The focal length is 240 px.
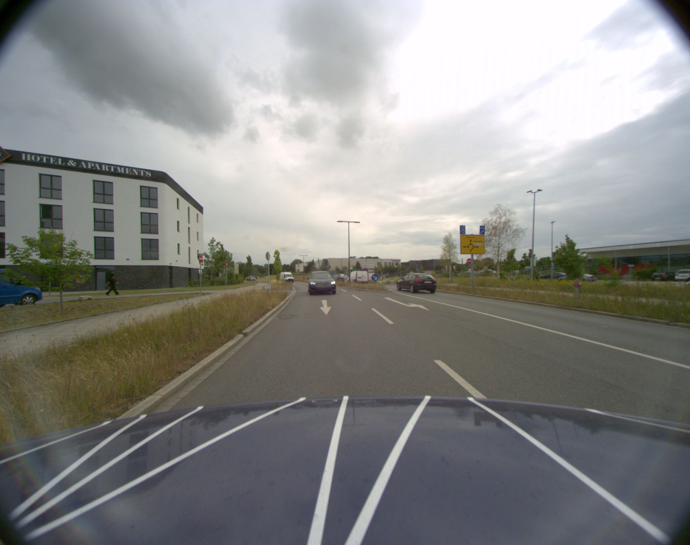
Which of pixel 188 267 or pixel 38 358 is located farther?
pixel 188 267

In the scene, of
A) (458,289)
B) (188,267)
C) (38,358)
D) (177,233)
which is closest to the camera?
(38,358)

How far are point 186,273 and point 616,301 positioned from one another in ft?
143

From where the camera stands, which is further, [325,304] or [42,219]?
[42,219]

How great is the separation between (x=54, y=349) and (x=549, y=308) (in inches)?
610

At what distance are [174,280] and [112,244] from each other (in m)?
7.39

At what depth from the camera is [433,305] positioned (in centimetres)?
1150

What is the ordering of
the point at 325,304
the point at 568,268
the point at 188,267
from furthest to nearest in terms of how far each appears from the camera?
the point at 188,267 > the point at 568,268 > the point at 325,304

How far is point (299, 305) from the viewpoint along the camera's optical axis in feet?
41.0

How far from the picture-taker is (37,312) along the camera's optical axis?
1313cm

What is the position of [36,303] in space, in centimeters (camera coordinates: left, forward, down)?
(1887, 1473, 170)

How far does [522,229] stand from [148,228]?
41354mm

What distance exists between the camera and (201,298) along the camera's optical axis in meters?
15.3

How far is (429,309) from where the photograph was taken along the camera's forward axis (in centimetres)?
1022

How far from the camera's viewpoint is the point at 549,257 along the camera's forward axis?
50.0 m

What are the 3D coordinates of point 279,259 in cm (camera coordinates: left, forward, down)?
(1184, 4278, -275)

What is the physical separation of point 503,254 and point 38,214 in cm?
4748

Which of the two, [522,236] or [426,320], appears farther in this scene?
[522,236]

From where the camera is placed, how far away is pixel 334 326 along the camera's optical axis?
24.1 feet

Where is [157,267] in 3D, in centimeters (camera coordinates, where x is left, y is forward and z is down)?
(2313, 2963, -90)

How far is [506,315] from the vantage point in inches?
352

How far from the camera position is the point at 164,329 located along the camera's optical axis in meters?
6.47

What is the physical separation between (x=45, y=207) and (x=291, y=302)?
110 feet
